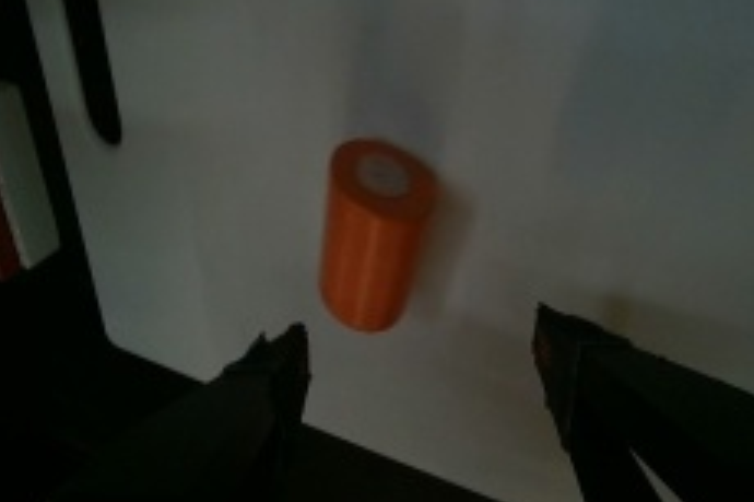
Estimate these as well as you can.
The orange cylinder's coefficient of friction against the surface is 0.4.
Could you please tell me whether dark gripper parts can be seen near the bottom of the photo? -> Yes, dark gripper parts can be seen on both sides near the bottom.
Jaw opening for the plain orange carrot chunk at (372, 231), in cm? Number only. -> 3.4
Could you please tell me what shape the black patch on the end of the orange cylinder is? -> The patch on the end of the orange cylinder is round, but it's pale grey rather than black.
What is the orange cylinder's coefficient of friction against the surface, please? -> It is 0.4.
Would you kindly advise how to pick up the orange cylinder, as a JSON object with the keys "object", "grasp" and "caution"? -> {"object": "orange cylinder", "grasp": "close gently on opposite sides of its curved surface", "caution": "avoid nudging it, as it could roll"}
